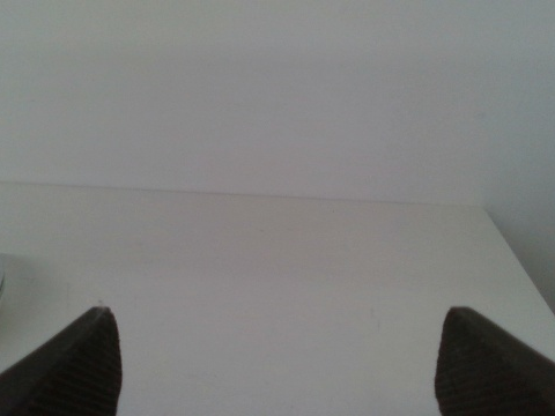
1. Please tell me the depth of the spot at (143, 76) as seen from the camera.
Relative to the camera, the spot at (143, 76) sits at a depth of 0.592 m.
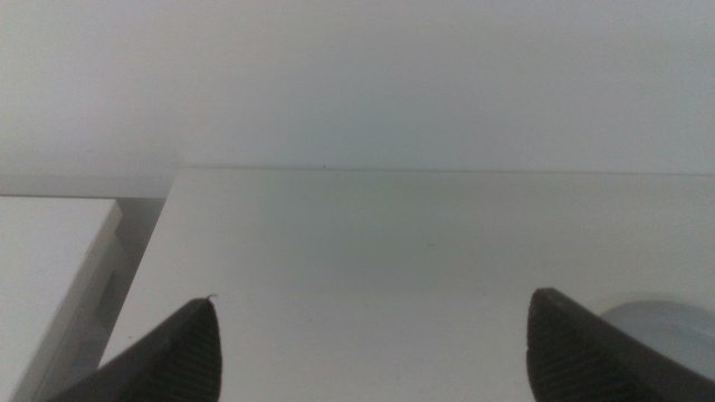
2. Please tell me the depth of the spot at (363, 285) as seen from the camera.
Relative to the camera, the spot at (363, 285) sits at a depth of 0.495 m.
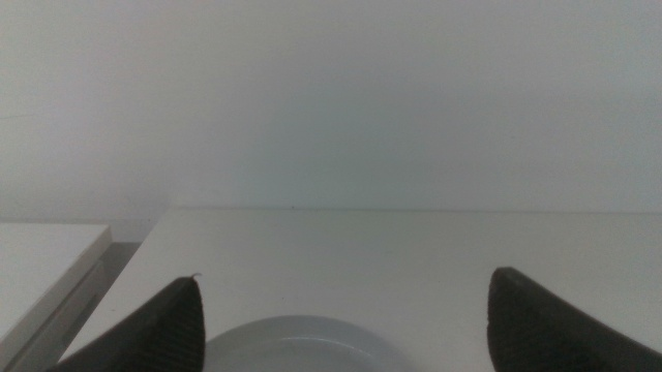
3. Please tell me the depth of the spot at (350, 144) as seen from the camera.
Relative to the camera, the spot at (350, 144) sits at a depth of 0.624 m.
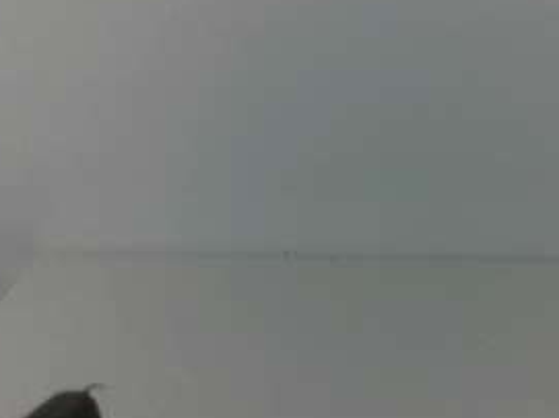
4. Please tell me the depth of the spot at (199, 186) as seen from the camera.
Relative to the camera, the spot at (199, 186) sits at a depth of 0.650 m.
